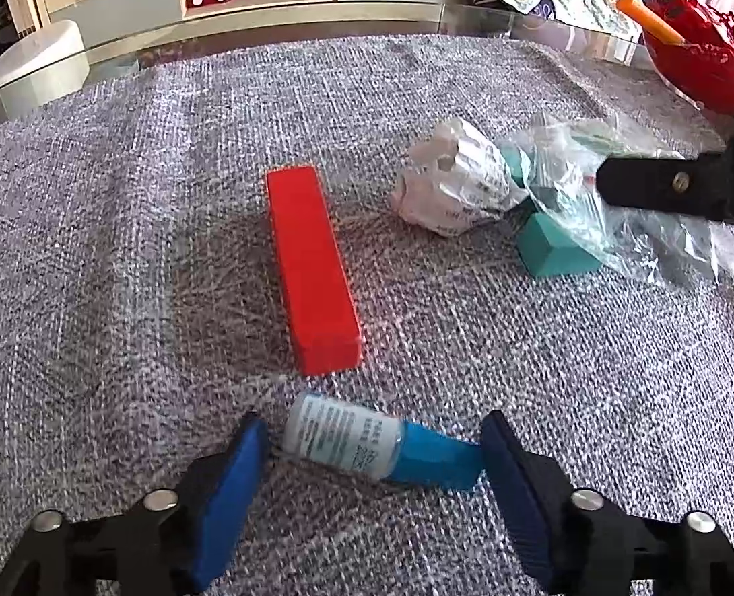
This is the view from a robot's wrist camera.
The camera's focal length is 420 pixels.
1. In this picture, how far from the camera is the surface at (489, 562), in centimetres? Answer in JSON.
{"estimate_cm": 10.3}
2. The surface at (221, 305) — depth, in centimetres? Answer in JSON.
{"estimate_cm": 14.3}
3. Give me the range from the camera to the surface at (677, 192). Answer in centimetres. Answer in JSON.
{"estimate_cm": 9.2}
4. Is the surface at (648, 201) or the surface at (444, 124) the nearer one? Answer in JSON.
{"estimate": "surface at (648, 201)"}
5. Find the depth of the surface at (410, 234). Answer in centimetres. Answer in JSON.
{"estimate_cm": 16.7}
